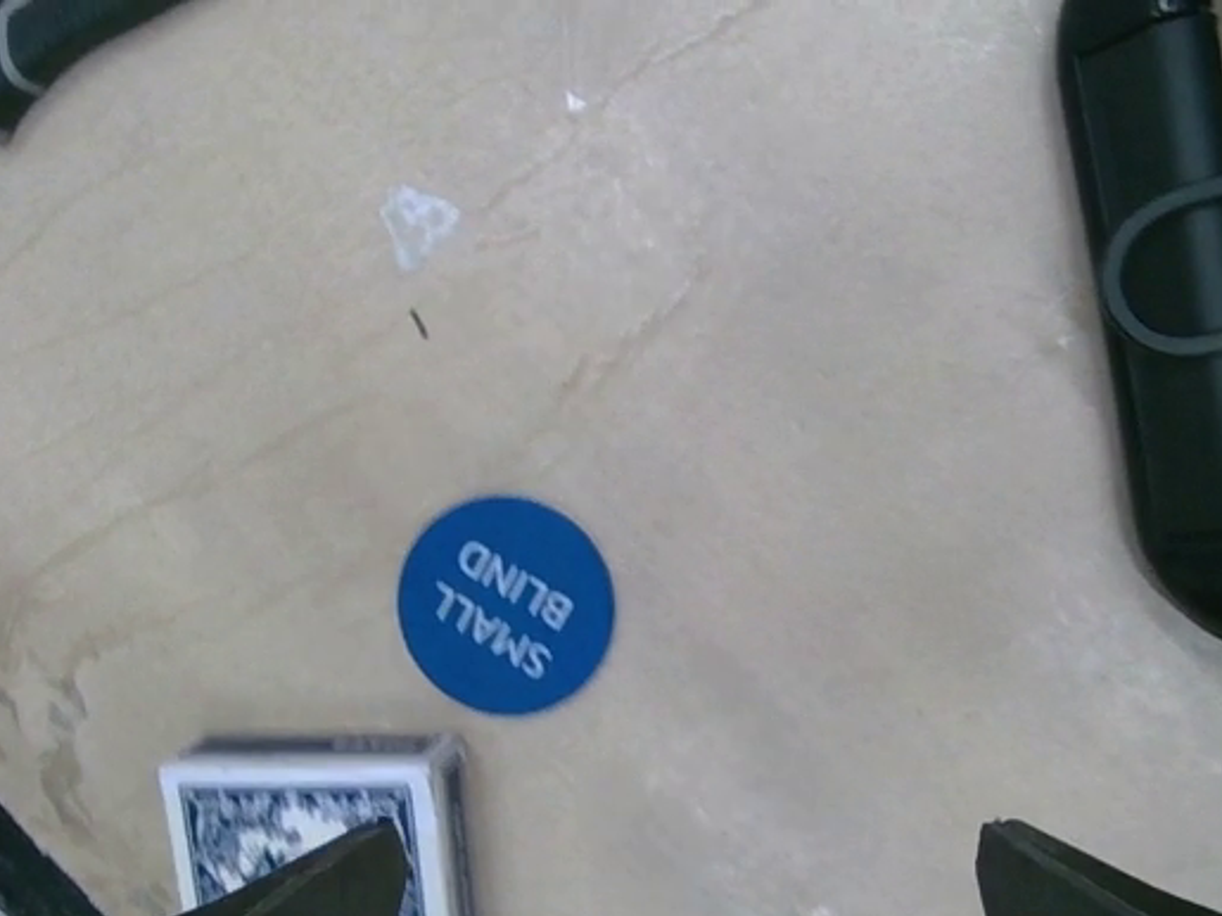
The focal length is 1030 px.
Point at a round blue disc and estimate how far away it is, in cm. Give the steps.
Location: (501, 594)
Endpoints: (428, 527), (583, 681)
Apparent span = sqrt((583 - 428)^2 + (681 - 527)^2) = 218 px
Physical span: about 4.8 cm
Depth = focal length * physical span / apparent span = 1030 * 4.8 / 218 = 22.7 cm
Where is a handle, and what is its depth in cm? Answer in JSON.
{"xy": [13, 58], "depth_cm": 21.5}
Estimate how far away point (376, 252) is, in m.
0.221
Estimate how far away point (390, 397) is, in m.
0.226
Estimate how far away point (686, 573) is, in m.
0.222
